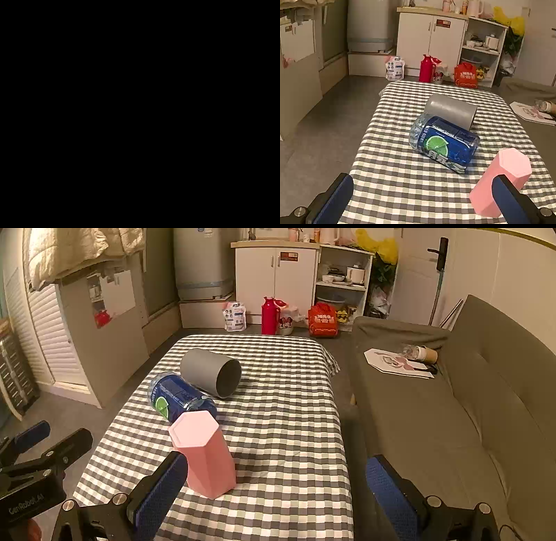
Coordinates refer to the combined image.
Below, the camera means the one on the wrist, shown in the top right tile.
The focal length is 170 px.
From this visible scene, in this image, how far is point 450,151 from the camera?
0.850 ft

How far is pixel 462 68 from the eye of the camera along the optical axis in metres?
1.792

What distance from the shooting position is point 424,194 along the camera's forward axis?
0.241 meters

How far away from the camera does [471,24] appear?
6.029 feet

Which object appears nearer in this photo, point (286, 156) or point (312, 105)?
point (286, 156)

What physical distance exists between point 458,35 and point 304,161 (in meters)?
1.809

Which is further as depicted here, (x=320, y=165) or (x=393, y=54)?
(x=393, y=54)

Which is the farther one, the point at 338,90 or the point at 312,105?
the point at 338,90

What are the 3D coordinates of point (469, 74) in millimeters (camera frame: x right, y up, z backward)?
(549, 413, -1771)

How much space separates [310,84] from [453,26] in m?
1.507

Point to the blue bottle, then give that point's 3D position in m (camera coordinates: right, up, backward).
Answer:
(446, 145), at (0.043, -0.052, -0.263)

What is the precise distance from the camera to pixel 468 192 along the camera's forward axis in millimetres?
248

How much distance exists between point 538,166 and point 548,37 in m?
1.677

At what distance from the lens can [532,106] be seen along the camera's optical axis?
101.1 cm

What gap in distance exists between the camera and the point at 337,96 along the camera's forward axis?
58.52 inches

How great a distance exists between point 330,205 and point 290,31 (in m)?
1.248

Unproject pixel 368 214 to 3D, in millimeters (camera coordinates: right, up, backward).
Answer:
(-70, -139, -202)

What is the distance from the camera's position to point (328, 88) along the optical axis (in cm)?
157.4
